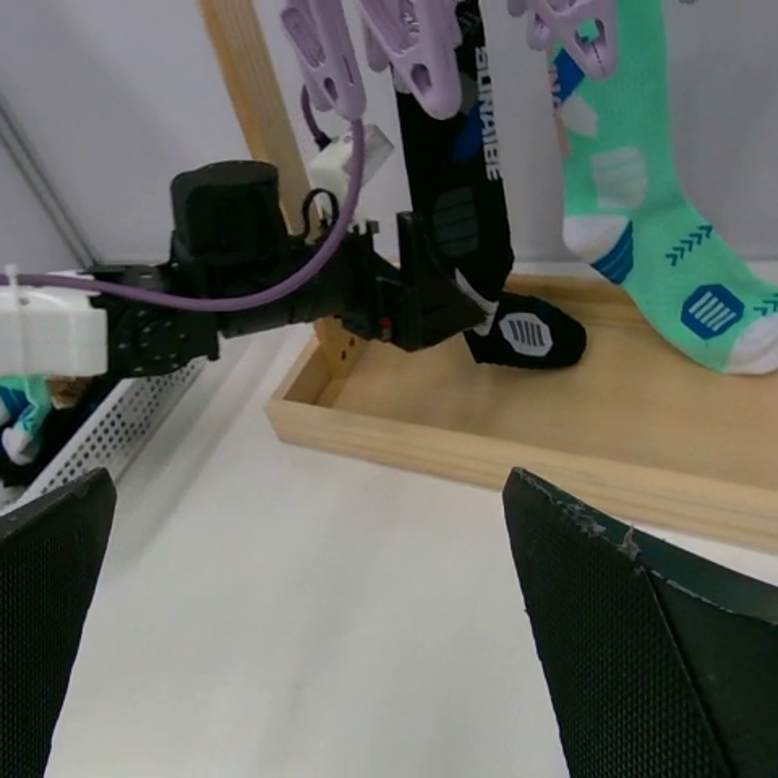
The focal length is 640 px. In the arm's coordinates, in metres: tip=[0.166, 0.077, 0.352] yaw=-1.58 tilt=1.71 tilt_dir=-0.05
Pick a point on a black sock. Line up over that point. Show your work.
Black sock: pixel (457, 193)
Where the gripper would land: below the picture
Gap right in the picture ≈ 0.082 m
Gap up in the picture ≈ 0.406 m
Picture right, in the arm's axes = (cos(yaw), sin(yaw)) = (cos(-1.58), sin(-1.58)) = (-0.009, -1.000)
Picture up, in the arm's axes = (-sin(yaw), cos(yaw)) = (1.000, -0.009)
Move = gap right × picture right + gap up × picture up = 0.082 × (-0.009, -1.000) + 0.406 × (1.000, -0.009) = (0.405, -0.086) m
New position = tip + move = (0.166, 0.077) + (0.405, -0.086) = (0.571, -0.009) m
Distance to move = √(0.405² + (-0.086)²) = 0.414 m
Lined up before the move (within 0.02 m)? 0.414 ≥ 0.02, so no
